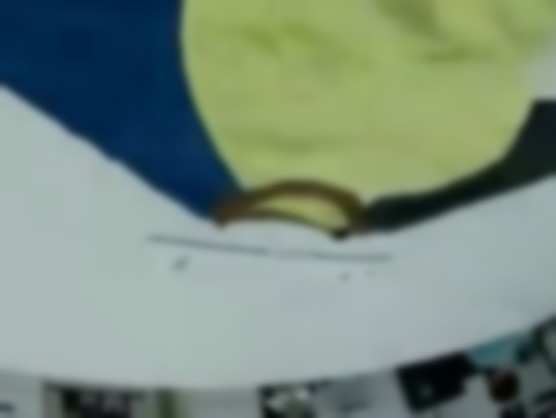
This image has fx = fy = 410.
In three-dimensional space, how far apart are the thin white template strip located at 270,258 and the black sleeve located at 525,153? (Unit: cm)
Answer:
28.5 centimeters
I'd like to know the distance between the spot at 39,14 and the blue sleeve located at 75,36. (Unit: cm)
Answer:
2.4 centimeters
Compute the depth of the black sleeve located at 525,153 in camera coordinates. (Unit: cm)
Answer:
36.6 centimeters
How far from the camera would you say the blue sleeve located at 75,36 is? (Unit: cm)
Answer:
18.6 centimeters
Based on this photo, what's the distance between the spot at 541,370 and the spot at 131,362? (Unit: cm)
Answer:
617.8 centimeters
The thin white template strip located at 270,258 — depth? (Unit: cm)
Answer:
42.2 centimeters
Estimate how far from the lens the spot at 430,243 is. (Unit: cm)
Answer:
47.7 centimeters
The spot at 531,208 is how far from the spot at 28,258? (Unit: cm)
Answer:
60.4 centimeters
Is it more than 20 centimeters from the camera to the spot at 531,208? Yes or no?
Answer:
Yes
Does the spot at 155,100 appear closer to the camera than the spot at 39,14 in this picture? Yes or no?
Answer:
No
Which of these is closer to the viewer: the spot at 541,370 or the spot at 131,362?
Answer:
The spot at 131,362
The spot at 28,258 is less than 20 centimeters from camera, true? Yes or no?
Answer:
No
